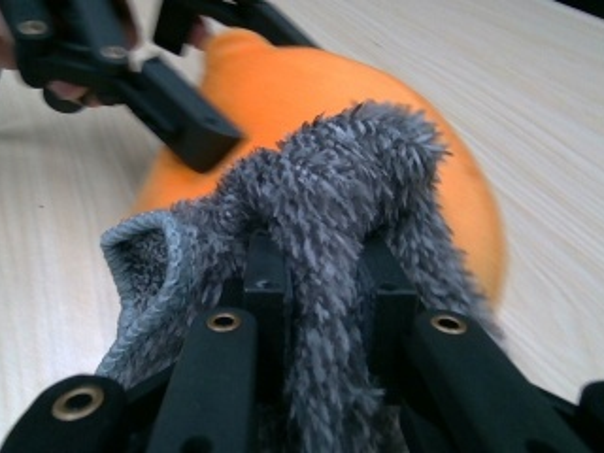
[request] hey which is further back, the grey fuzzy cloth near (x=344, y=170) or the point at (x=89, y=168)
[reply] The point at (x=89, y=168), it's more distant.
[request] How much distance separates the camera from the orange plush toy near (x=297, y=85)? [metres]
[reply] Roughly 0.134 metres.
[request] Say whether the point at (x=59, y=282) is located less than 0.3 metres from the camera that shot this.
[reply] Yes
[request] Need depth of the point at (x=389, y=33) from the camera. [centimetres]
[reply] 41.8 centimetres or so.
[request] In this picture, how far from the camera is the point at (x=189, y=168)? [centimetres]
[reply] Estimated at 12.7 centimetres.
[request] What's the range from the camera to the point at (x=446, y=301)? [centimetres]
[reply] 9.0 centimetres.
